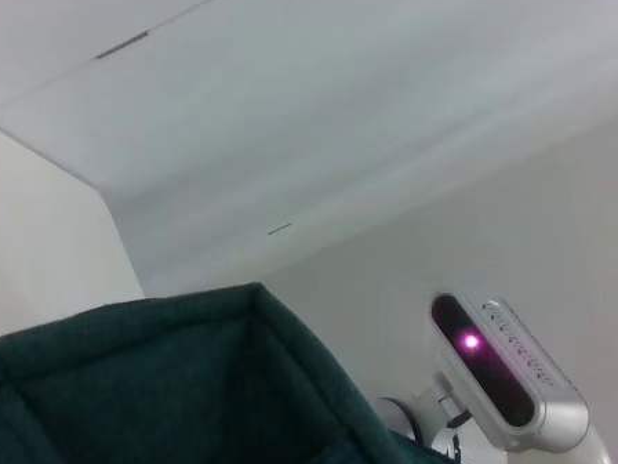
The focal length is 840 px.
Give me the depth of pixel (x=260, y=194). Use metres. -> From the lens, pixel (x=260, y=194) is about 1.115 m away.
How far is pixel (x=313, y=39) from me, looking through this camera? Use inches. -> From where the picture was taken, pixel (x=313, y=39) is about 29.5 in away.
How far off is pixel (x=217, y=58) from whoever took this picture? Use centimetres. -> In camera coordinates, pixel (x=217, y=58) has a depth of 70.8 cm.
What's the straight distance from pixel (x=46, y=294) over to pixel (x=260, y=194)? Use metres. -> The vector from pixel (x=46, y=294) to pixel (x=260, y=194) has a length of 0.522 m.
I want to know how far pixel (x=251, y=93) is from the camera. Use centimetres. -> Looking through the camera, pixel (x=251, y=93) is about 80.0 cm away.
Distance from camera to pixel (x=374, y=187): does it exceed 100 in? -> no
